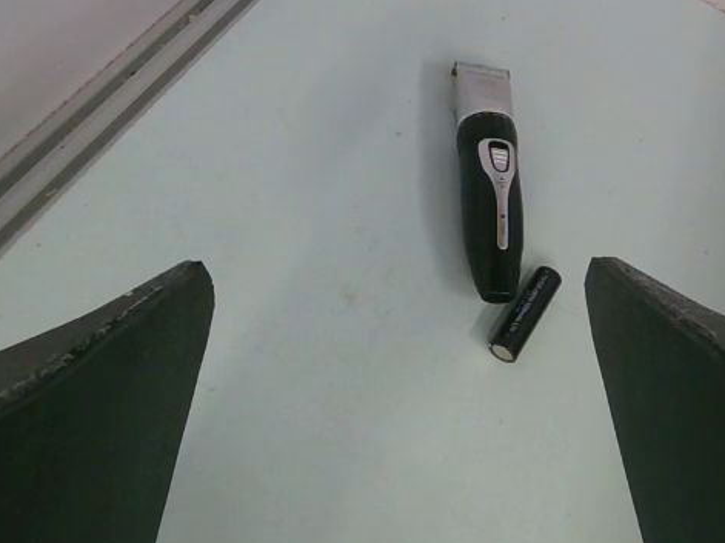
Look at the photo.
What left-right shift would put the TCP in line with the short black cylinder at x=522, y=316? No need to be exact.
Maybe 0.07 m to the right.
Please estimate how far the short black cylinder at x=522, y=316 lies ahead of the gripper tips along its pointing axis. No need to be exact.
That'd be 0.12 m.
